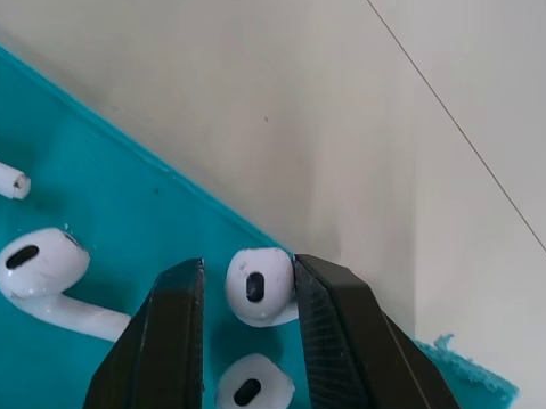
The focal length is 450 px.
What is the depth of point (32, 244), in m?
0.087
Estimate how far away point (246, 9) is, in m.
0.118
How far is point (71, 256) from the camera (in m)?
0.089
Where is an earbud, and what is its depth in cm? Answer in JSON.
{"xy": [42, 262], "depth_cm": 8.6}
